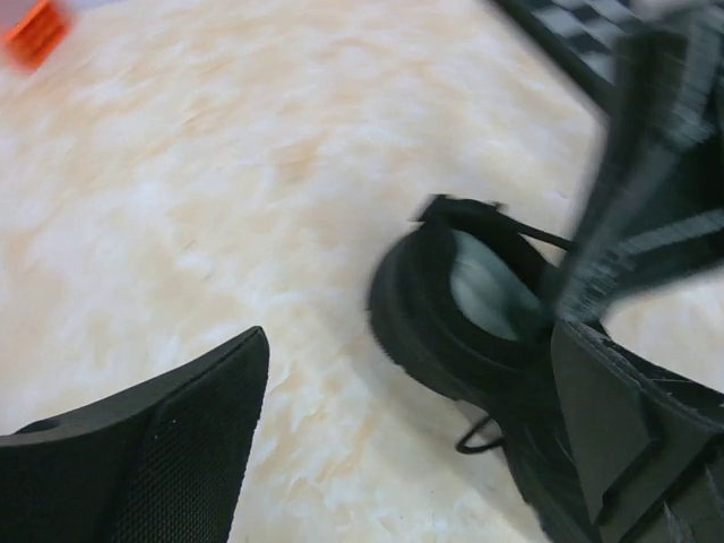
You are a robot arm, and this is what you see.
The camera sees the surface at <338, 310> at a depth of 338mm.
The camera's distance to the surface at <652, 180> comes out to 174mm.
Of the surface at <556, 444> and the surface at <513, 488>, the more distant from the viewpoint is the surface at <513, 488>.
